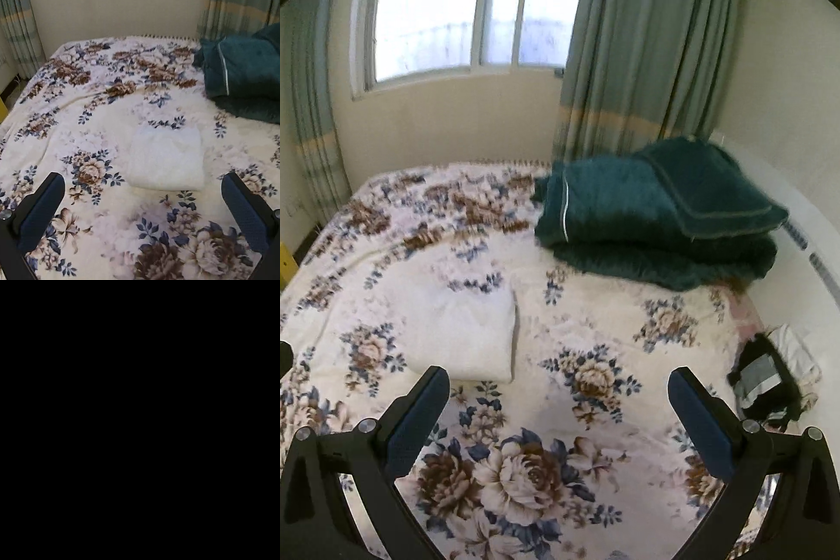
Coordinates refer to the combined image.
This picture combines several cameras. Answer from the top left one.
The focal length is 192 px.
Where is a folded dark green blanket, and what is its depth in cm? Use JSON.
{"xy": [278, 74], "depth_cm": 65.4}
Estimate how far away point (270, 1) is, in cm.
102.8
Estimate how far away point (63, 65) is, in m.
1.110
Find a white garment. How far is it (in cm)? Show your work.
Location: (167, 158)
Edges: (127, 157), (203, 158)
Size in the image = √((203 − 127)² + (158 − 157)²) = 76 px
True size ≈ 25.2 cm
Depth = focal length × true size / size in the image = 192 × 25.2 / 76 = 63.7 cm
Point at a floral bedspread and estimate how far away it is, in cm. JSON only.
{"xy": [109, 99], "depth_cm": 87.9}
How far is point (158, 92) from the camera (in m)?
0.901
